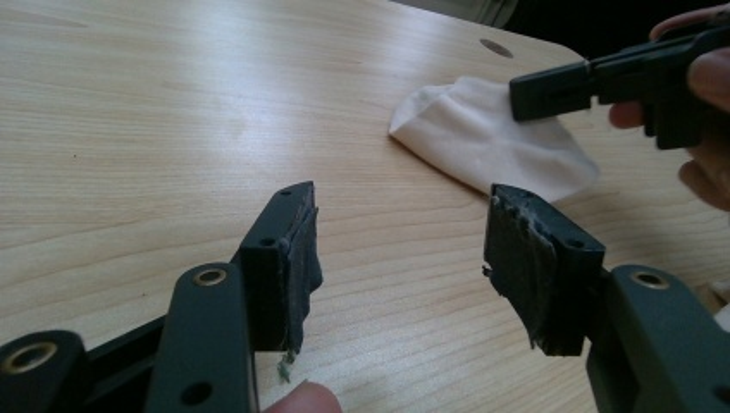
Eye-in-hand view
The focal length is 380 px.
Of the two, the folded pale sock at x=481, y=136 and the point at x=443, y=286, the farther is the folded pale sock at x=481, y=136.
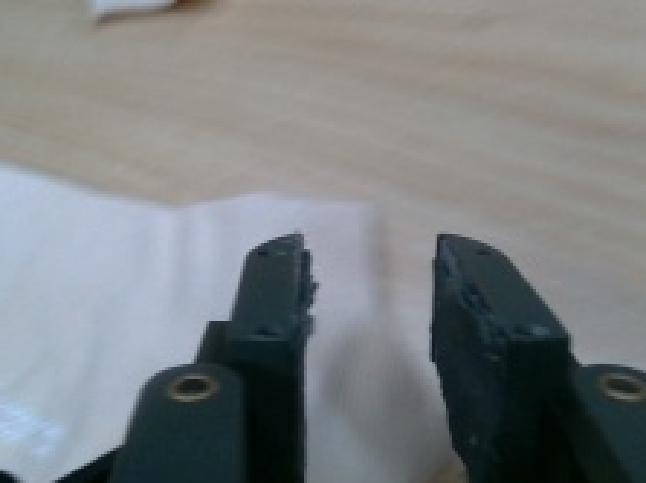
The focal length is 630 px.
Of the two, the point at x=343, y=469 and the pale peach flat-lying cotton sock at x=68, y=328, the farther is the pale peach flat-lying cotton sock at x=68, y=328.
